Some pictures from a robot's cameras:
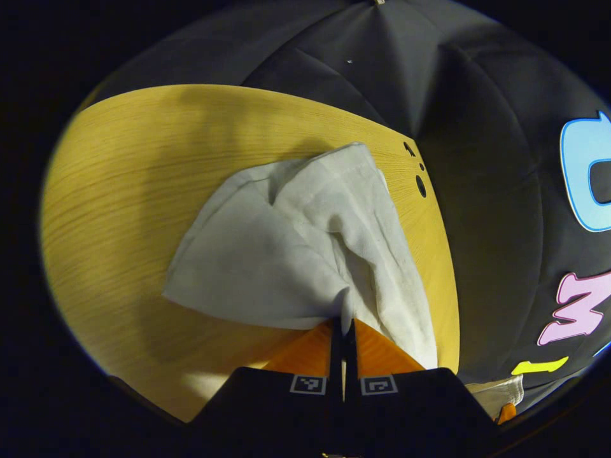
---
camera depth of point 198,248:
9.7 centimeters
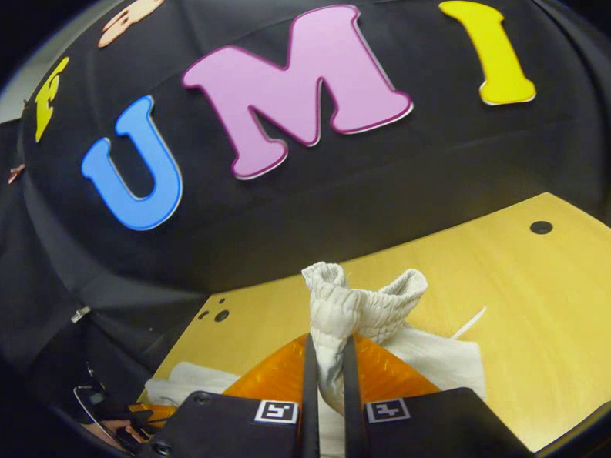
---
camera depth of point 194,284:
65.4 centimeters
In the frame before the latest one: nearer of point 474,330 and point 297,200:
point 297,200
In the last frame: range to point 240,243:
54.0 centimeters
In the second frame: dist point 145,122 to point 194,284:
50.6 centimeters
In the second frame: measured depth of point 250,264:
58.5 centimeters
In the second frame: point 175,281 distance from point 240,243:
28.2 centimeters
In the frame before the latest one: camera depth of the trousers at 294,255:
12.3 centimeters
